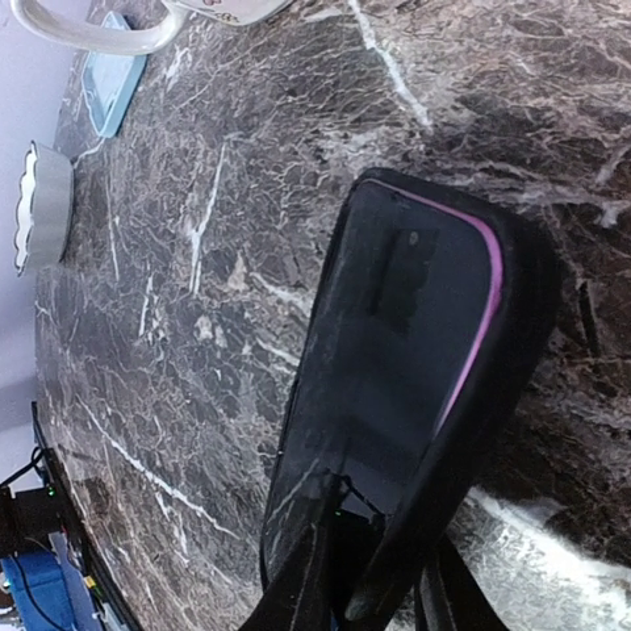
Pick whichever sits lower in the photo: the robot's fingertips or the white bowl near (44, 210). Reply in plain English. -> The robot's fingertips are lower in the photo.
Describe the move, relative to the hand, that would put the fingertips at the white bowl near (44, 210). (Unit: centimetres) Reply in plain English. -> The arm brings its fingertips to the white bowl by translating the gripper 30.3 cm to the left, 3.2 cm up and 27.8 cm forward.
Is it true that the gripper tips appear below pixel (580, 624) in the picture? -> No.
